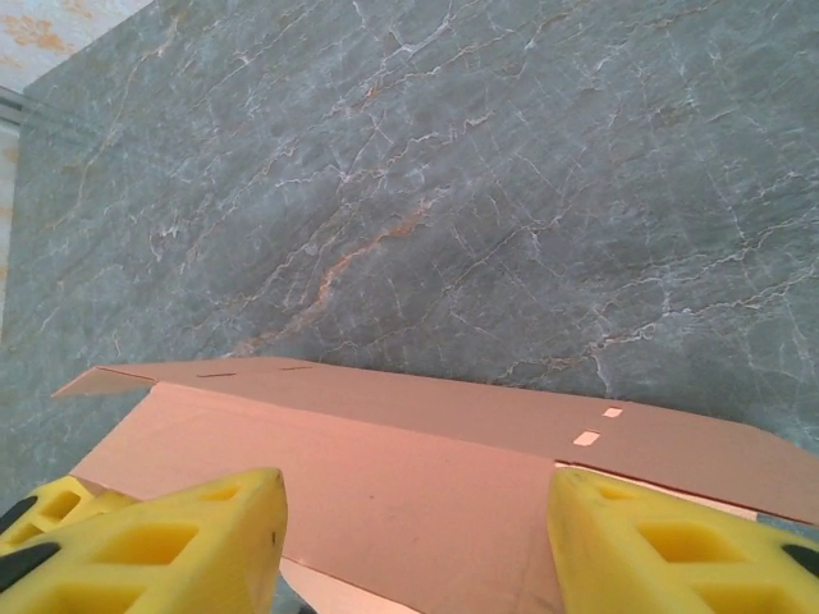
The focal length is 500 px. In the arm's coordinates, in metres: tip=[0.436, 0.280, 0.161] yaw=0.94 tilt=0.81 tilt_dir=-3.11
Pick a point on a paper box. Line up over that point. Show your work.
Paper box: pixel (416, 476)
Spot straight below the gripper: (467, 473)
Offset right in the picture ≈ -0.012 m
Offset up in the picture ≈ -0.002 m
Picture right, in the arm's axes = (cos(yaw), sin(yaw)) = (cos(0.94), sin(0.94)) = (0.590, 0.808)
Picture up, in the arm's axes = (-sin(yaw), cos(yaw)) = (-0.808, 0.590)
Move = offset right · picture right + offset up · picture up = -0.012 · (0.590, 0.808) + (-0.002) · (-0.808, 0.590) = (-0.005, -0.011) m
New position = tip + move = (0.436, 0.280) + (-0.005, -0.011) = (0.431, 0.269) m
Distance to move = √((-0.005)² + (-0.011)²) = 0.012 m
Lined up already (within 0.02 m)? 0.012 < 0.02, so yes
